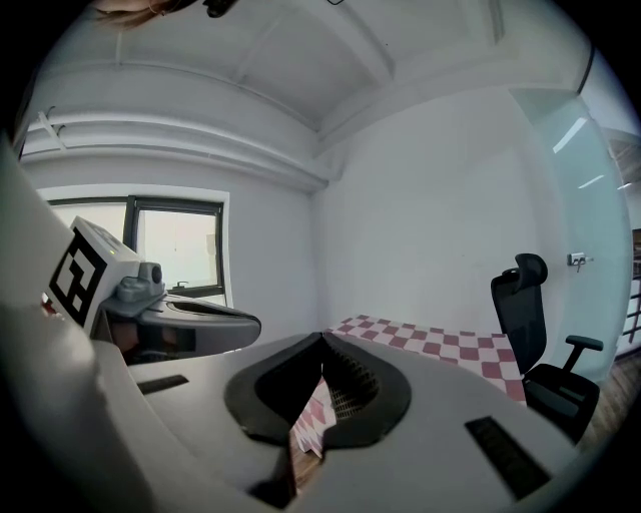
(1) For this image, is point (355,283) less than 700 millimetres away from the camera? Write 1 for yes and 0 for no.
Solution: 0
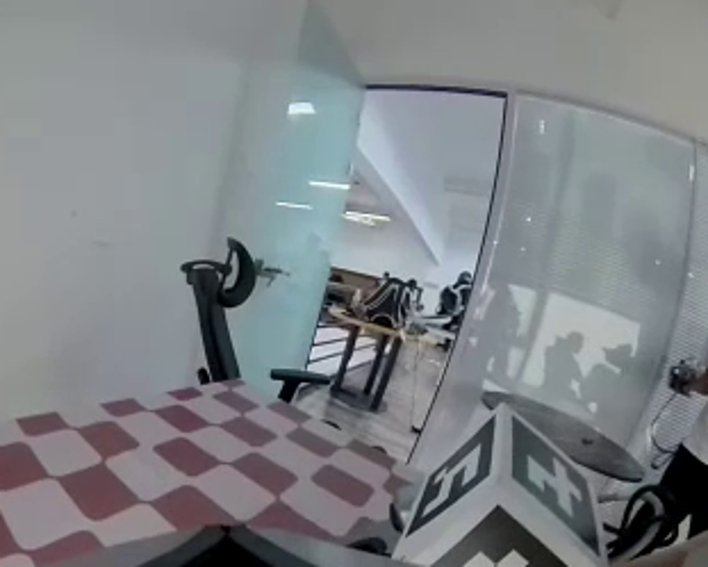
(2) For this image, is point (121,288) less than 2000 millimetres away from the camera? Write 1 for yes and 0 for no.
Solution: 1
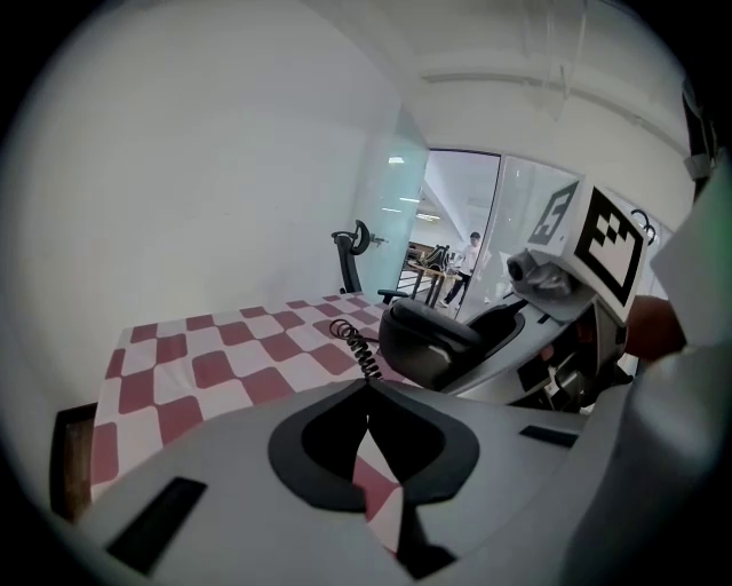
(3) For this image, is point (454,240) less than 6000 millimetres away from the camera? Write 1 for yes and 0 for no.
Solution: 1
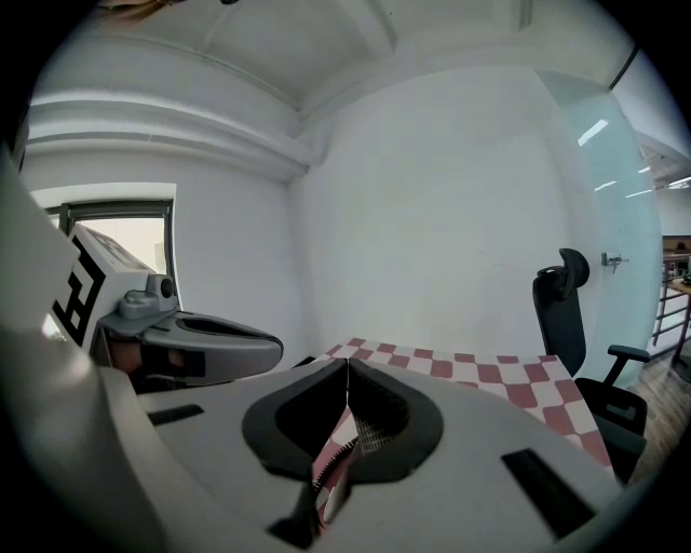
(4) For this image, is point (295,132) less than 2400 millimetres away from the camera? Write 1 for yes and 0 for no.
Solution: 1
